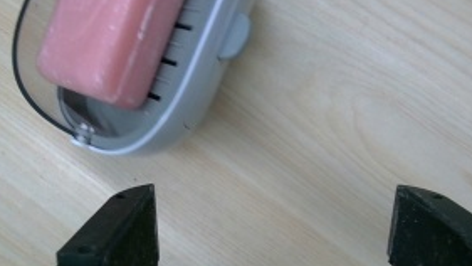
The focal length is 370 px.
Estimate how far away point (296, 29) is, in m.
0.20
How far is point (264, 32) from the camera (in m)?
0.20
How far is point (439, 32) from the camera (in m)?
0.19
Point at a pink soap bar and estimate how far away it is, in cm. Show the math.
Position in the image: (106, 39)
Opposite edges: (56, 10), (163, 50)
Apparent span = √((163 - 56)² + (50 - 10)²) = 114 px
Actual span ≈ 4.8 cm
Distance from the camera = focal length · actual span / apparent span = 370 · 4.8 / 114 = 15.6 cm
